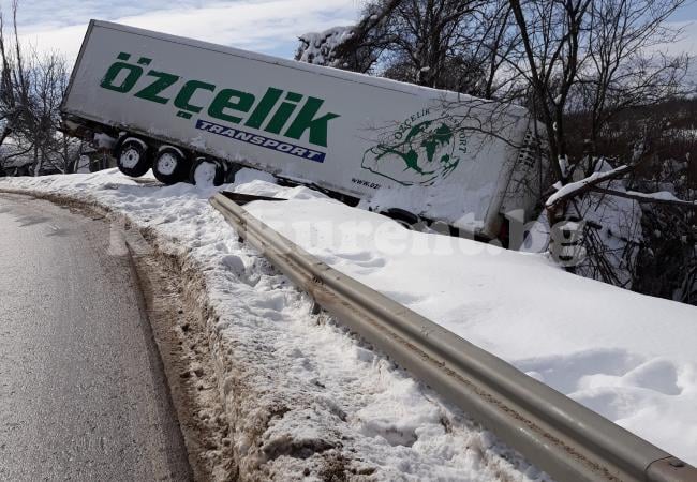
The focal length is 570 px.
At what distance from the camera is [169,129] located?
13320mm

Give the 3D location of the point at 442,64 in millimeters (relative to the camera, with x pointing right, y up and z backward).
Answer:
(2964, 5573, -17984)

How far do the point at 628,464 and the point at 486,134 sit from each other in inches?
362

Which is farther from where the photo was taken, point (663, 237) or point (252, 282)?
point (663, 237)

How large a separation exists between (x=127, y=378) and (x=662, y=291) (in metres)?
10.1

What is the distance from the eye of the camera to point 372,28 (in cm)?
2041

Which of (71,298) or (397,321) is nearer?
(397,321)

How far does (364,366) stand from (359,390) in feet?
0.93

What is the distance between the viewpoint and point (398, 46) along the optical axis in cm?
2142

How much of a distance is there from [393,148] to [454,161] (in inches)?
50.3

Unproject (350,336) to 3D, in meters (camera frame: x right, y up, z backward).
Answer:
(0.01, -0.63, -3.72)

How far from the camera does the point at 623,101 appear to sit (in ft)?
31.9

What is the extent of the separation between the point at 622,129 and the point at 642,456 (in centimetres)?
935

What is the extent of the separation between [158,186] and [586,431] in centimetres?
1271

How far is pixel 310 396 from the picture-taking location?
9.60 feet

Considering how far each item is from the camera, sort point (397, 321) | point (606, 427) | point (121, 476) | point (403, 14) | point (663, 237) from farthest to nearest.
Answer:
point (403, 14) → point (663, 237) → point (397, 321) → point (121, 476) → point (606, 427)

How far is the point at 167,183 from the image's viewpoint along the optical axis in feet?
45.0

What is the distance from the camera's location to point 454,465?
7.94 feet

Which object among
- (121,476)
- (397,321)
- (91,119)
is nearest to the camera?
(121,476)

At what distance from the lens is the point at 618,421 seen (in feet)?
8.00

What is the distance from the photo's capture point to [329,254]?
212 inches

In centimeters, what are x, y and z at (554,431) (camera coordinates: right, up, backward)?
(78, -72, -216)

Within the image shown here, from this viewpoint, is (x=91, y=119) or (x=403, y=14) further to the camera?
(x=403, y=14)
